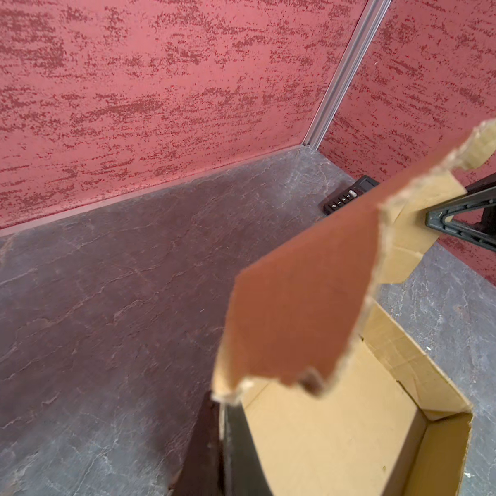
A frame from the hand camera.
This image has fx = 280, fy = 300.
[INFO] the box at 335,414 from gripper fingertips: 255 millimetres
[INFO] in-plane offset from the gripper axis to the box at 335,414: 122 millimetres to the right, 188 millimetres down
